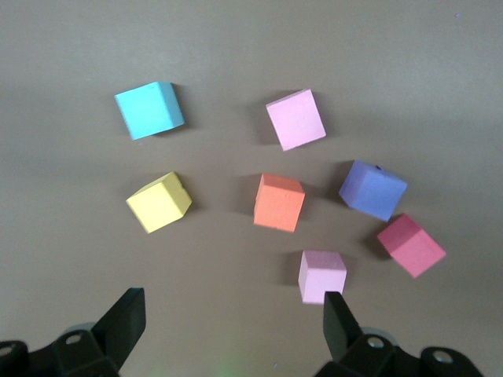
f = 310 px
Which way would a fan aimed from the blue block at column 149, row 106 at the pink cube at column 322, row 274 push the air, right or left as seen by the camera?
[A] left
[B] right

[B]

To separate the blue block at column 149, row 106 from the gripper, is it good advice to move the blue block at column 149, row 106 toward the camera image's right?
[A] yes
[B] no

[B]

